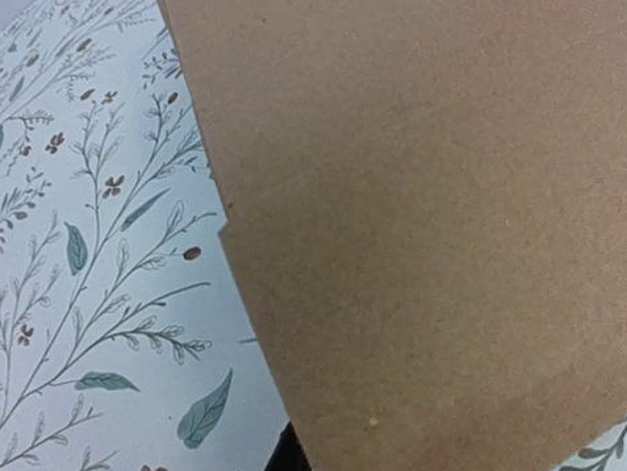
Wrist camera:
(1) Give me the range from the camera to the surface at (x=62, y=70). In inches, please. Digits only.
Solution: 11.5
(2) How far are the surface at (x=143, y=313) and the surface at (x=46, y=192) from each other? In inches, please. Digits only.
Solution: 4.6
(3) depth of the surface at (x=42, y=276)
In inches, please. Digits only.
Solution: 7.8
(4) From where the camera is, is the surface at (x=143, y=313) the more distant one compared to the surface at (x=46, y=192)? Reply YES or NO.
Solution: NO
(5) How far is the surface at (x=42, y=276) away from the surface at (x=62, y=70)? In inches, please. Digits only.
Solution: 7.2
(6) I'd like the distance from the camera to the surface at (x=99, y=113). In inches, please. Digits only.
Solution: 9.6
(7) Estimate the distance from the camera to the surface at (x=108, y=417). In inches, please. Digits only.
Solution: 6.1
